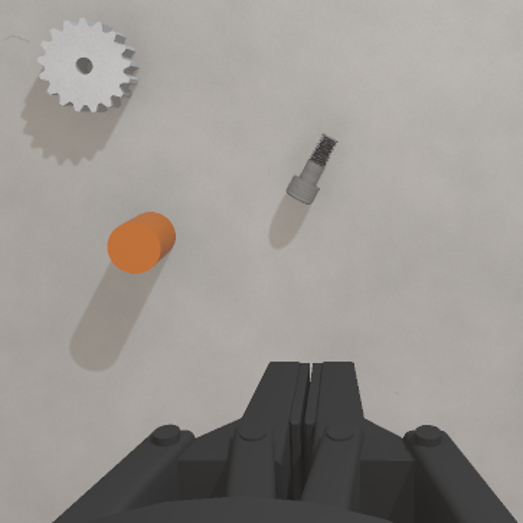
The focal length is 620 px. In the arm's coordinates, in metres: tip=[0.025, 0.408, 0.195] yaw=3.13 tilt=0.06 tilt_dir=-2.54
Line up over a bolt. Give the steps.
Bolt: pixel (311, 172)
Where the gripper would land: (317, 263)
Gap right in the picture: about -0.001 m
Gap up in the picture: about 0.042 m
Picture right, in the arm's axes = (cos(yaw), sin(yaw)) = (cos(3.13), sin(3.13)) = (-1.000, 0.012)
Picture up, in the arm's axes = (-sin(yaw), cos(yaw)) = (-0.012, -1.000)
Move = gap right * picture right + gap up * picture up = -0.001 * (-1.000, 0.012) + 0.042 * (-0.012, -1.000) = (0.000, -0.042) m
Target = tip + move = (0.025, 0.408) + (0.000, -0.042) = (0.025, 0.366) m
Length of the move = sqrt(0.000^2 + (-0.042)^2) = 0.042 m
Lined up to begin with (within 0.02 m)? 0.042 >= 0.02, so no
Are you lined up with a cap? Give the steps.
Cap: pixel (141, 242)
Where the gripper would land: (317, 263)
Gap right in the picture: about -0.068 m
Gap up in the picture: about 0.016 m
Picture right, in the arm's axes = (cos(yaw), sin(yaw)) = (cos(3.13), sin(3.13)) = (-1.000, 0.012)
Picture up, in the arm's axes = (-sin(yaw), cos(yaw)) = (-0.012, -1.000)
Move = gap right * picture right + gap up * picture up = -0.068 * (-1.000, 0.012) + 0.016 * (-0.012, -1.000) = (0.068, -0.017) m
Target = tip + move = (0.025, 0.408) + (0.068, -0.017) = (0.093, 0.391) m
Length of the move = sqrt(0.068^2 + (-0.017)^2) = 0.070 m
Lined up (within 0.02 m)? 0.070 >= 0.02, so no
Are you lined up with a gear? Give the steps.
Gear: pixel (75, 61)
Where the gripper would land: (317, 263)
Gap right in the picture: about -0.093 m
Gap up in the picture: about 0.087 m
Picture right, in the arm's axes = (cos(yaw), sin(yaw)) = (cos(3.13), sin(3.13)) = (-1.000, 0.012)
Picture up, in the arm's axes = (-sin(yaw), cos(yaw)) = (-0.012, -1.000)
Move = gap right * picture right + gap up * picture up = -0.093 * (-1.000, 0.012) + 0.087 * (-0.012, -1.000) = (0.092, -0.088) m
Target = tip + move = (0.025, 0.408) + (0.092, -0.088) = (0.117, 0.320) m
Length of the move = sqrt(0.092^2 + (-0.088)^2) = 0.127 m
Lined up (within 0.02 m)? 0.127 >= 0.02, so no
